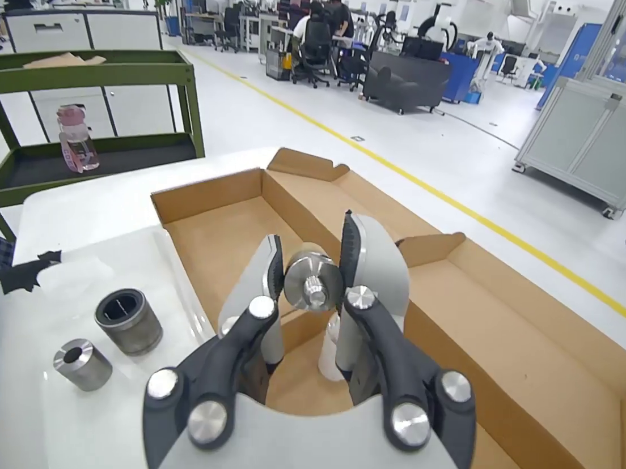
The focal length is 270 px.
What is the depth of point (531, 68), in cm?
457.4
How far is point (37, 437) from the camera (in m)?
0.240
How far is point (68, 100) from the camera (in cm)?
146.0
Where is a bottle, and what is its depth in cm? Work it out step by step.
Position in the image: (77, 146)
Edge pixels: (61, 142), (88, 134)
Apparent size = sqrt((88 - 61)**2 + (142 - 134)**2) = 28 px
Physical size ~ 9.0 cm
Depth = focal length * physical size / apparent size = 270 * 9.0 / 28 = 86.8 cm
